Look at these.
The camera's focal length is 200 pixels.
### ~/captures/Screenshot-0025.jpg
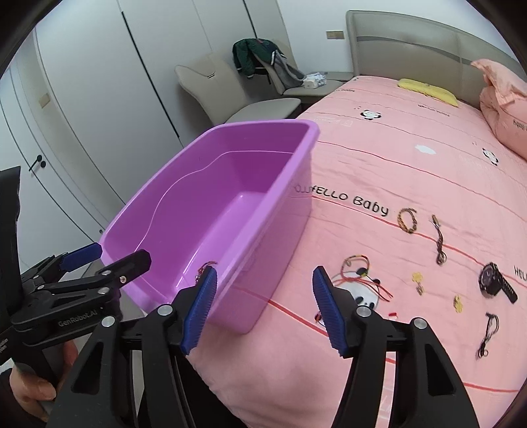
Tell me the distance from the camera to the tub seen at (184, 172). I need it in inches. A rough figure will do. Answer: 15 inches
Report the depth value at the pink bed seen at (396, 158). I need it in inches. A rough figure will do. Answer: 19 inches
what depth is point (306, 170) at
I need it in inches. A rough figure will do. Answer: 12 inches
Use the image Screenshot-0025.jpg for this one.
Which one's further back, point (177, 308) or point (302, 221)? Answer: point (302, 221)
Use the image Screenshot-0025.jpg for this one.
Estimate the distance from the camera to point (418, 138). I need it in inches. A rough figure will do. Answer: 21 inches
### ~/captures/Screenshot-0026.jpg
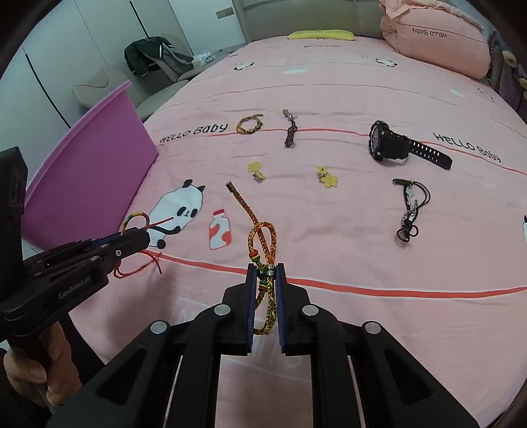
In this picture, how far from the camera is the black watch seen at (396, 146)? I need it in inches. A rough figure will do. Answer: 8 inches
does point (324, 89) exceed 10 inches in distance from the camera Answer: yes
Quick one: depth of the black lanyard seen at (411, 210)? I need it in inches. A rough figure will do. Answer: 7 inches
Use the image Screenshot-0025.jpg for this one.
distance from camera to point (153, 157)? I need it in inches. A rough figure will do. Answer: 40 inches
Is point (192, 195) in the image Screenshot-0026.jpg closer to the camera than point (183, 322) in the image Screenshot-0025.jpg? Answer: no
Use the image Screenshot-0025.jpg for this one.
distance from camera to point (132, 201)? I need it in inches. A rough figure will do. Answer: 11 inches
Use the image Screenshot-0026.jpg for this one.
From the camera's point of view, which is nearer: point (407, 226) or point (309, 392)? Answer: point (309, 392)
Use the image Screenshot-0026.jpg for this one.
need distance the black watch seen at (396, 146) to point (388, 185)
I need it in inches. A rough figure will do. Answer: 2 inches
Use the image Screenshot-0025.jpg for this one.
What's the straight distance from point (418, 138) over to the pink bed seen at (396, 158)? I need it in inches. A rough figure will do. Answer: 8 inches
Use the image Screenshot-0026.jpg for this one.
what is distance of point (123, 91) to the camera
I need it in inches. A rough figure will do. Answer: 9 inches
